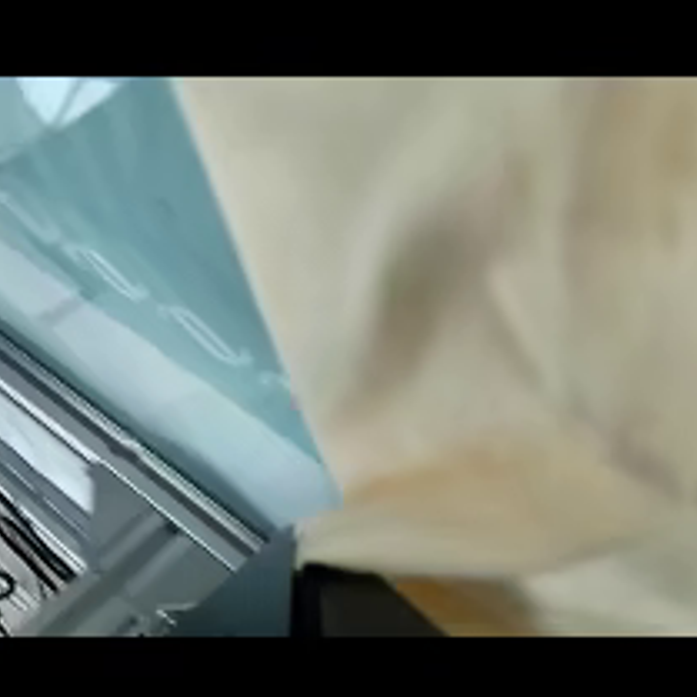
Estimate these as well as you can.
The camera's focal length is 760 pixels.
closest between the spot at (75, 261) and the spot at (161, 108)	The spot at (161, 108).
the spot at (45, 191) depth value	0.23 metres.
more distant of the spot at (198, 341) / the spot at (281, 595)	The spot at (198, 341).
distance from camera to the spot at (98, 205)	0.21 metres.
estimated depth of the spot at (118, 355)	0.27 metres.
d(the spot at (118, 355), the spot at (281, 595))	0.15 metres.
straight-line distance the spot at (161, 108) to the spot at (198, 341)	0.08 metres.
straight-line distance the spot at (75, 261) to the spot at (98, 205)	0.04 metres.
